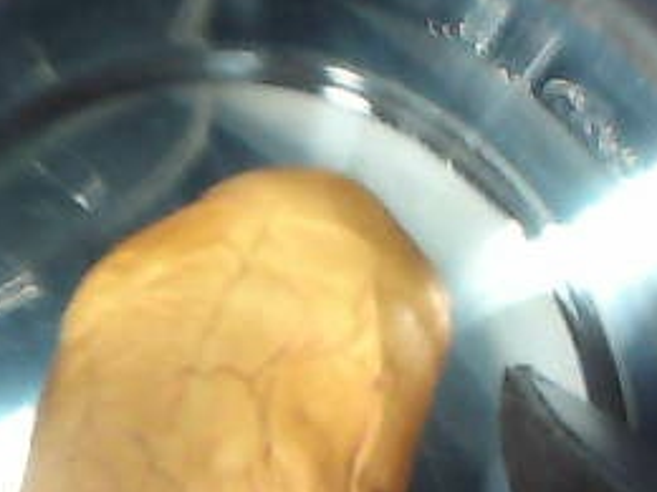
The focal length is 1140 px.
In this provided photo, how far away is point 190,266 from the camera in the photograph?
13.8 cm

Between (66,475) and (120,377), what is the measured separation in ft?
0.042

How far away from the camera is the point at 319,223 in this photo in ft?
0.471

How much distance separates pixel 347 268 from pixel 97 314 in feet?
0.101

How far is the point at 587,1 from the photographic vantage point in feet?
0.575

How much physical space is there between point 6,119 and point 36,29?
0.060 feet

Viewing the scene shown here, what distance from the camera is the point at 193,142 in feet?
0.699

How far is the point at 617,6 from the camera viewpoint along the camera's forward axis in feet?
0.563

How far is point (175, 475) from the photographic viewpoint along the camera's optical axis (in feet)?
0.430

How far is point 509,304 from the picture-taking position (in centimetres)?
20.8

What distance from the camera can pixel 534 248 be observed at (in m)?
0.208

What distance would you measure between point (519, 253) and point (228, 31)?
0.065 m

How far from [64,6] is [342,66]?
0.169 ft

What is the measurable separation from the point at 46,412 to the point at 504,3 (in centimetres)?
9.9

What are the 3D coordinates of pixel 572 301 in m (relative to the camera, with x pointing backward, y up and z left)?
(-0.206, -0.009, -0.041)

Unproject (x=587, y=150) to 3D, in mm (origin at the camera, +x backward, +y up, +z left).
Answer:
(-190, 16, -41)

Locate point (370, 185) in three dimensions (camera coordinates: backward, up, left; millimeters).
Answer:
(-213, 11, -8)

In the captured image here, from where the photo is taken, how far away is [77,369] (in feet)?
0.446
